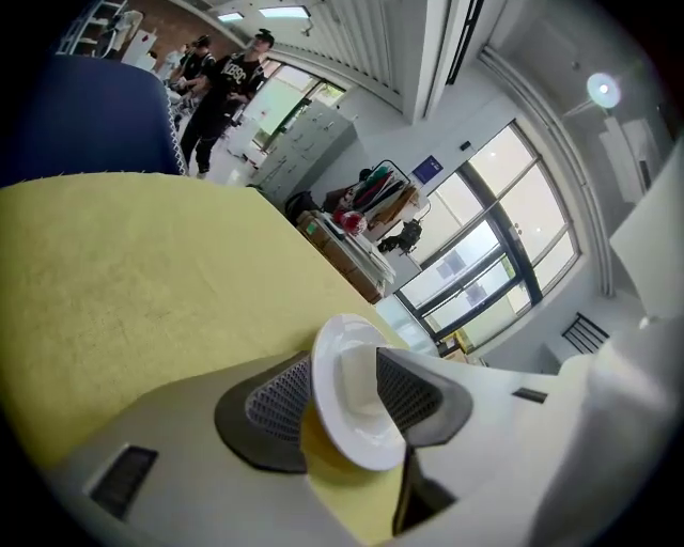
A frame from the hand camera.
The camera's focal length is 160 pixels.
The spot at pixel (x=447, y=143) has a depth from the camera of 1.97 m.
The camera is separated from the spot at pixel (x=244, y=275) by 0.13 m.
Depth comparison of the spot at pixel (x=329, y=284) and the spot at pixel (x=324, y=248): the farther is the spot at pixel (x=324, y=248).
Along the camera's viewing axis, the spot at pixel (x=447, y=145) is 1.98 m out.
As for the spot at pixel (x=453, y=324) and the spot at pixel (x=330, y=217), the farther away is the spot at pixel (x=453, y=324).
